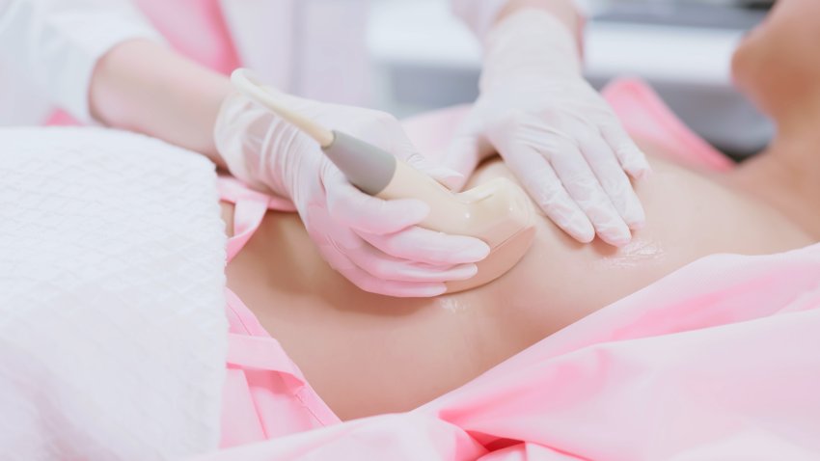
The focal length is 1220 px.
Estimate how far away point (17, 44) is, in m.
0.916
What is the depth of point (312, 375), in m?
0.669
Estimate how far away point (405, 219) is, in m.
0.632
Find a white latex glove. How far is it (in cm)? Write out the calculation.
Location: (343, 206)
Opposite edges: (224, 102), (467, 278)
Span in the image = sqrt((467 - 224)^2 + (278 - 102)^2) = 300 px
Physical span: about 16.5 cm
Distance = focal length * physical span / span in the image = 1220 * 16.5 / 300 = 67.1 cm
